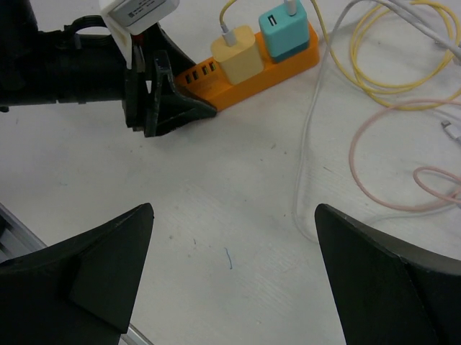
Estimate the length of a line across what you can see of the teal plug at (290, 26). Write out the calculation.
Actual size ≈ 4.1 cm
Edges: (264, 39), (307, 18)
Size in the image = √((307 - 264)² + (39 - 18)²) = 48 px
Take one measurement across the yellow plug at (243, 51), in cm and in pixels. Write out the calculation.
Actual size ≈ 3.9 cm
Edges: (219, 64), (257, 45)
Size in the image = √((257 - 219)² + (64 - 45)²) = 42 px
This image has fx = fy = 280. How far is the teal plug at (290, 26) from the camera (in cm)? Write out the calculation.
Depth = focal length · actual size / size in the image = 280 · 4.1 / 48 = 23.9 cm
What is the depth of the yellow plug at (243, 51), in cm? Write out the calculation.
Depth = focal length · actual size / size in the image = 280 · 3.9 / 42 = 26.0 cm
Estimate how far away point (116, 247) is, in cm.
10.5
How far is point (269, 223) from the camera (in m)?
0.31
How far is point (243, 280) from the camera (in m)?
0.31
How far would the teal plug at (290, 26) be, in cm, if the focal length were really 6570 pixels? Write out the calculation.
Depth = focal length · actual size / size in the image = 6570 · 4.1 / 48 = 561.2 cm
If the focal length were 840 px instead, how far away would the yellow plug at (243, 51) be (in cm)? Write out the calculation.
Depth = focal length · actual size / size in the image = 840 · 3.9 / 42 = 78.0 cm
